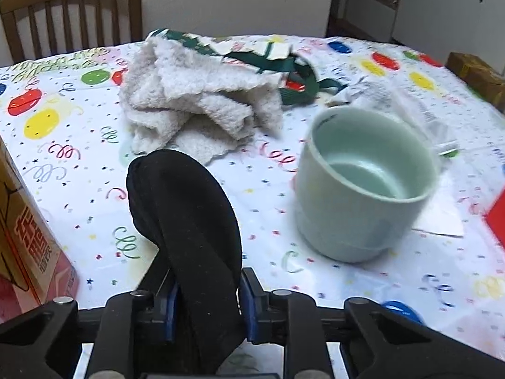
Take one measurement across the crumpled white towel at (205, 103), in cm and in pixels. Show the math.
Real size ≈ 14.8 cm
Opposite edges: (119, 90), (282, 116)
Apparent size = √((282 − 119)² + (116 − 90)²) = 165 px
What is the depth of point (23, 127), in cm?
32.4
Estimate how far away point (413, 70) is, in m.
0.454
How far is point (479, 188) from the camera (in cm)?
27.7
